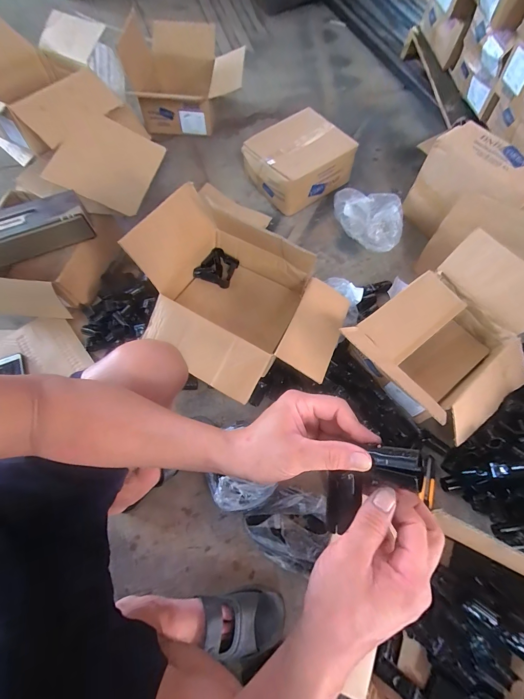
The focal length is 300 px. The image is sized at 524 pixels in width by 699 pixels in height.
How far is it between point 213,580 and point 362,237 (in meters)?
1.047

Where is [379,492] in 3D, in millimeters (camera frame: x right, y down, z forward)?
(102, 125, 258)

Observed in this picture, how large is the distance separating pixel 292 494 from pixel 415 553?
0.496m

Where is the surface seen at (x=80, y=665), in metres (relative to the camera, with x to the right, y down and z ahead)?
(-0.230, 0.400, 0.374)

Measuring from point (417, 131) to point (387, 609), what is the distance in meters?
2.003

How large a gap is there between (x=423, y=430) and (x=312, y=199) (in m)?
0.855

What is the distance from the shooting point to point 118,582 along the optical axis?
2.182 ft

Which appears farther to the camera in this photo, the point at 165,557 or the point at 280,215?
the point at 280,215

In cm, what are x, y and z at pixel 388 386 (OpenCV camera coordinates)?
(31.9, 9.2, 74.5)

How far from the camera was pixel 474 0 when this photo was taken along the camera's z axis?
1092 millimetres

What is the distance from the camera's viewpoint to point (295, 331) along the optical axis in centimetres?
72.7

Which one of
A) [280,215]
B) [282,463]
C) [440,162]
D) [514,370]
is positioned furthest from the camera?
[280,215]

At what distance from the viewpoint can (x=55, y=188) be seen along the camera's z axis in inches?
36.92

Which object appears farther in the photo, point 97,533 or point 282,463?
point 97,533

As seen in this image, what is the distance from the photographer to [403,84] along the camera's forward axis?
1.532 m

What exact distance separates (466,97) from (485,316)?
107.0 cm

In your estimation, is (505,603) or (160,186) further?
(160,186)

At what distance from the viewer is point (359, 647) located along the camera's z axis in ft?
0.683

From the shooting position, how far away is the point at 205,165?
4.012 feet

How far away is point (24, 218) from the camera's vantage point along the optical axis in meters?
0.842

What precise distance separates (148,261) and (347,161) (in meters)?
0.831

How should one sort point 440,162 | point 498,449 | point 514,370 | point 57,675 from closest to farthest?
point 57,675 < point 498,449 < point 514,370 < point 440,162

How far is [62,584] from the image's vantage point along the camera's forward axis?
0.386m
